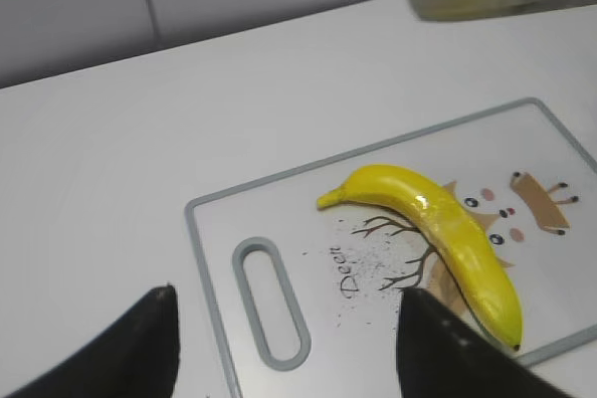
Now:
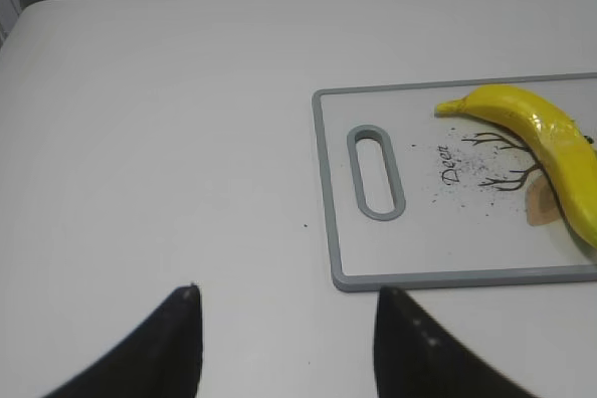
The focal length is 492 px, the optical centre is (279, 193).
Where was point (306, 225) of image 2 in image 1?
[207, 397]
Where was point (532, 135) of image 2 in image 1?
[419, 220]
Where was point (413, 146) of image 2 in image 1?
[303, 254]
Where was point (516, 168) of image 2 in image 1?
[411, 257]
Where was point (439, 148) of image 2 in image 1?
[331, 250]
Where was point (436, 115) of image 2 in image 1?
[319, 208]
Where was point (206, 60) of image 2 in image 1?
[48, 188]
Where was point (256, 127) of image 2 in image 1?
[126, 269]
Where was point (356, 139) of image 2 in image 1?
[242, 258]
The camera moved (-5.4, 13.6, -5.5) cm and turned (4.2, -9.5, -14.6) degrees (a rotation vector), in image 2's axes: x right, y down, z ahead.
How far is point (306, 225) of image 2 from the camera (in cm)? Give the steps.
Match in image 1: (207, 397)
Lens distortion: small
Corrected for the turn = (207, 397) rotated by (-4.2, 9.5, 14.6) degrees = (233, 421)
Shift in y = 421 − 225 = 196 px
Pixels from centre = 421 − 193 = 228 px
Depth = (focal length × move down − pixels from centre × move ahead) ÷ shift = (492 × 13.6 − 228 × (-5.5)) ÷ 196 = (6691.2 − (-1254)) ÷ 196 = 7945.2 ÷ 196 = 40.5 cm
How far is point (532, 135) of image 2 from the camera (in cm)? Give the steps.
Match in image 1: (419, 220)
Lens distortion: small
Corrected for the turn = (419, 220) rotated by (-4.2, 9.5, 14.6) degrees = (496, 307)
Shift in y = 307 − 135 = 172 px
Pixels from centre = 307 − 193 = 114 px
Depth = (focal length × move down − pixels from centre × move ahead) ÷ shift = (492 × 13.6 − 114 × (-5.5)) ÷ 172 = (6691.2 − (-627)) ÷ 172 = 7318.2 ÷ 172 = 42.5 cm
